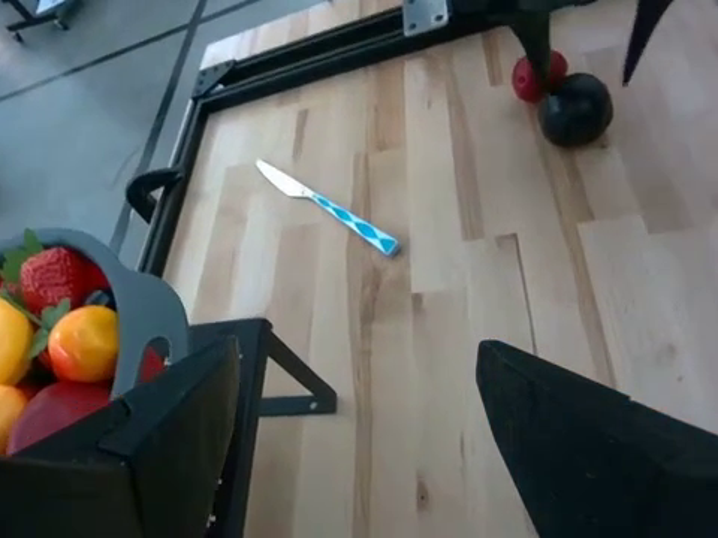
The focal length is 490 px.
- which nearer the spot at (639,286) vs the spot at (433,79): The spot at (639,286).
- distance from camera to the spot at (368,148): 511 millimeters.
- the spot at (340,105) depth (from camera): 564 millimeters.
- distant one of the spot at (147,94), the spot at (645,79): The spot at (147,94).
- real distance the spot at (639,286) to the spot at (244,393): 278 millimeters.
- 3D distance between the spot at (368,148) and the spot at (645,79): 251 millimeters.
